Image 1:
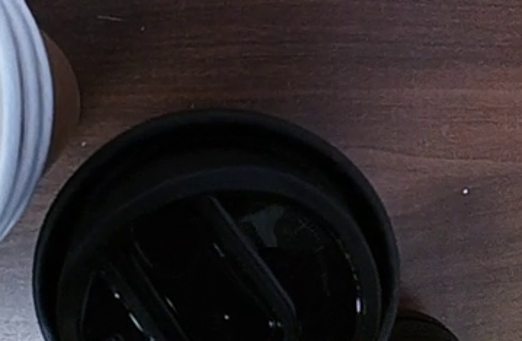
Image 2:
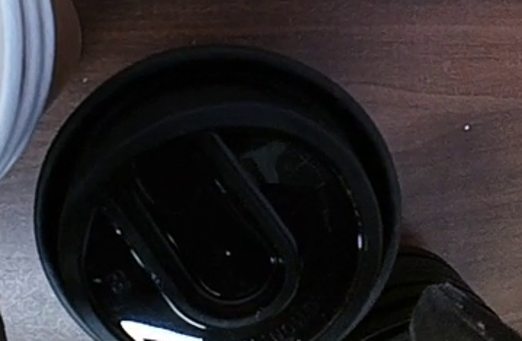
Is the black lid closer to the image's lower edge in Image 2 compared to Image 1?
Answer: no
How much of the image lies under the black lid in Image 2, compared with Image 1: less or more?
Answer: more
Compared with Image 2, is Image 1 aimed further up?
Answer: yes
